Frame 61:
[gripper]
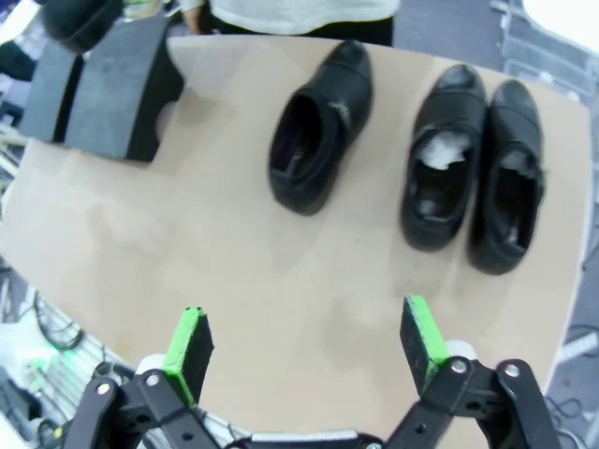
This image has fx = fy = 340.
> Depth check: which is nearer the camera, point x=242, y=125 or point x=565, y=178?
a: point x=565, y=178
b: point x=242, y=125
a: point x=565, y=178
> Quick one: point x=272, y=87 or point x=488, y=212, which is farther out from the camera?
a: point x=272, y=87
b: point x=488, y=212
a: point x=272, y=87
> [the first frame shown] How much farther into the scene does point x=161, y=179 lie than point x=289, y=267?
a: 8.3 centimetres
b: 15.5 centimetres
a: 8.3 centimetres
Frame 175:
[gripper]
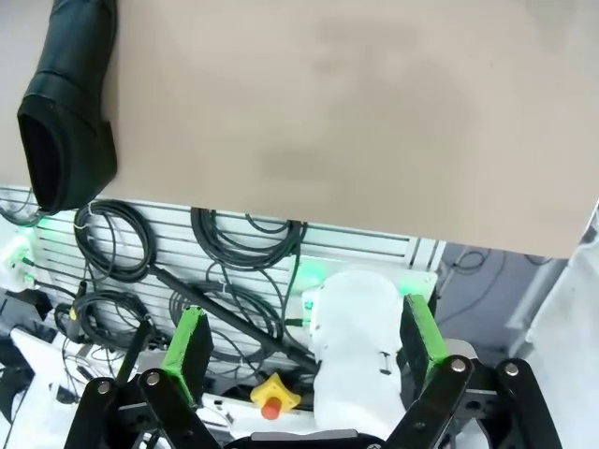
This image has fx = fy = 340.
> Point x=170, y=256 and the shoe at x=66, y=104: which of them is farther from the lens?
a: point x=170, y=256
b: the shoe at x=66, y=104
a: point x=170, y=256
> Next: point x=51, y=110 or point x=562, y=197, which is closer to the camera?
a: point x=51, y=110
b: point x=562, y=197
a: point x=51, y=110
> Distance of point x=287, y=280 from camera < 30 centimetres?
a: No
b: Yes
a: No
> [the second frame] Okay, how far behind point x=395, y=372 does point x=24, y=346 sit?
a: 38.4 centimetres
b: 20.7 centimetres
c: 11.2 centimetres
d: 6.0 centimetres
a: 38.4 centimetres
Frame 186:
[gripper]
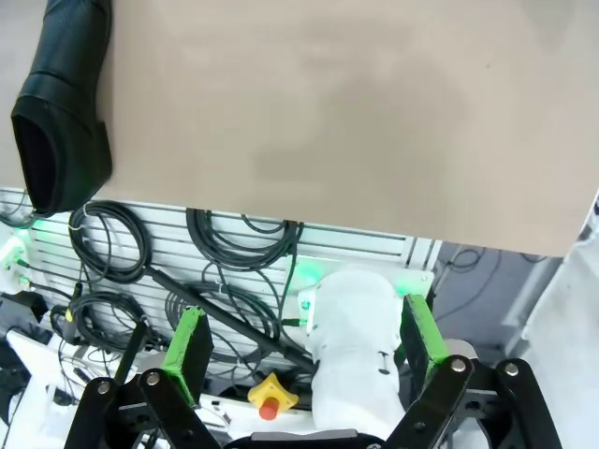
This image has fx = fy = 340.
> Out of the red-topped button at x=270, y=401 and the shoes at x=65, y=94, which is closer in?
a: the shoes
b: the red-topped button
a: the shoes
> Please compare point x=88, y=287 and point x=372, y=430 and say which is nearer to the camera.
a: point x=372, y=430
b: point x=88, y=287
a: point x=372, y=430
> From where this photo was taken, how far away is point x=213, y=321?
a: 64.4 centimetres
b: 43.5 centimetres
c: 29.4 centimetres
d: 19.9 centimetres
a: 64.4 centimetres
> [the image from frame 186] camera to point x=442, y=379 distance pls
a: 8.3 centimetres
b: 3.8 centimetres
a: 8.3 centimetres
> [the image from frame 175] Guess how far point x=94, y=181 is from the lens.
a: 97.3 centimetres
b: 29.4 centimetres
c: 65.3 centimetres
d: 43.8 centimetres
b: 29.4 centimetres
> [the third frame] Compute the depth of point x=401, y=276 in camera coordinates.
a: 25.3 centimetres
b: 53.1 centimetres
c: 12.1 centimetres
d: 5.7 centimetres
b: 53.1 centimetres
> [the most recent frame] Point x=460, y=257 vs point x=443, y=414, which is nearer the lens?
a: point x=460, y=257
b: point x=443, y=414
b: point x=443, y=414
